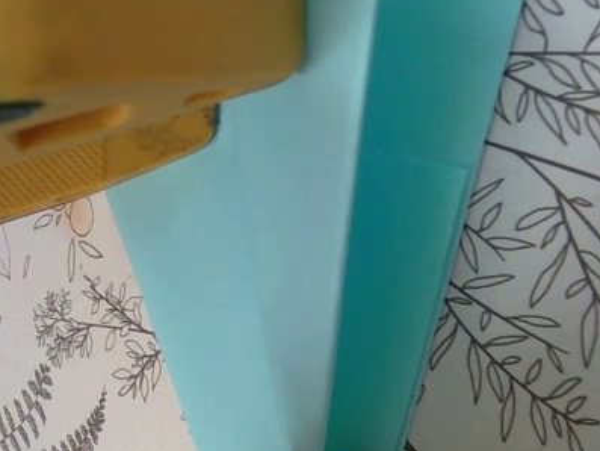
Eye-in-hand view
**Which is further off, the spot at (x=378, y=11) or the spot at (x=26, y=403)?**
The more distant is the spot at (x=26, y=403).

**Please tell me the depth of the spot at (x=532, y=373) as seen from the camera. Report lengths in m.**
It's roughly 0.075 m from the lens.

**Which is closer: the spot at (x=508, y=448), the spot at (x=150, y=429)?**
Pretty sure it's the spot at (x=508, y=448).

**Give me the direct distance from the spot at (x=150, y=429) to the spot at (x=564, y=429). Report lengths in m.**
0.080 m

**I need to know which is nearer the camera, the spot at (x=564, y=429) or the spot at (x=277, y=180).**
That would be the spot at (x=564, y=429).

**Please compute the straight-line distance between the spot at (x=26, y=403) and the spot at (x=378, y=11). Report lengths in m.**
~0.125 m

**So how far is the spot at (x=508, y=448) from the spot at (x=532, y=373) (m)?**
~0.011 m

